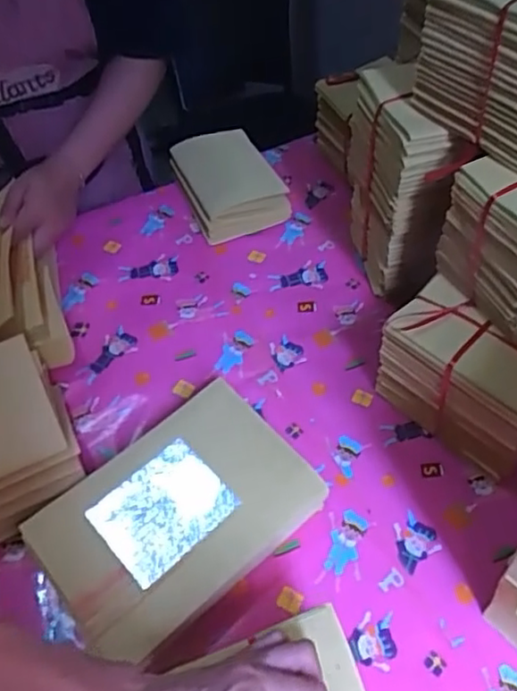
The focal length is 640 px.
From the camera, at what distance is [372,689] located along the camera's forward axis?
0.56m

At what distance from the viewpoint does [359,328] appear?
29.83 inches

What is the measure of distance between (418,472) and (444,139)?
1.082 feet

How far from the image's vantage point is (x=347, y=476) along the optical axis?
0.66 metres

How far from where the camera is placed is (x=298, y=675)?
1.353 ft

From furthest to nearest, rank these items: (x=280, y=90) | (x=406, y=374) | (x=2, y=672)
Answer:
1. (x=280, y=90)
2. (x=406, y=374)
3. (x=2, y=672)

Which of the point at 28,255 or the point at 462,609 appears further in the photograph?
the point at 28,255

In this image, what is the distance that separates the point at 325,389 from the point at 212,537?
0.21 metres

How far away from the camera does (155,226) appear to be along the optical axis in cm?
88.1

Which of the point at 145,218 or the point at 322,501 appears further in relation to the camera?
the point at 145,218

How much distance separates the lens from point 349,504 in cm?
63.6

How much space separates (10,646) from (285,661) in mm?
161

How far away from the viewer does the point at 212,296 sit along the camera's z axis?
0.80 meters

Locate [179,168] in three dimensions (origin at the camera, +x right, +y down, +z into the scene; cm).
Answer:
(-11.1, -25.1, 90.3)

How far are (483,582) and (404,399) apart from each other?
18.6 cm

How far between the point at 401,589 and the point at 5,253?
0.55 meters

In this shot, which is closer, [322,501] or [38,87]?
[322,501]

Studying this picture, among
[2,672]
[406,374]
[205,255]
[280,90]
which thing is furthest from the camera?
[280,90]

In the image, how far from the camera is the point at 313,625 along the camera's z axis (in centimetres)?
46.1

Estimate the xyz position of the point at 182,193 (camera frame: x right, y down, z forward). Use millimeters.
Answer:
(-105, -212, 888)

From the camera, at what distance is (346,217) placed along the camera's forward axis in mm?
855

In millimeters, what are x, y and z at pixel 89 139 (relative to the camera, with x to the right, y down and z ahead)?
(-220, -270, 841)

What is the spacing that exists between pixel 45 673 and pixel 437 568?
35.2cm
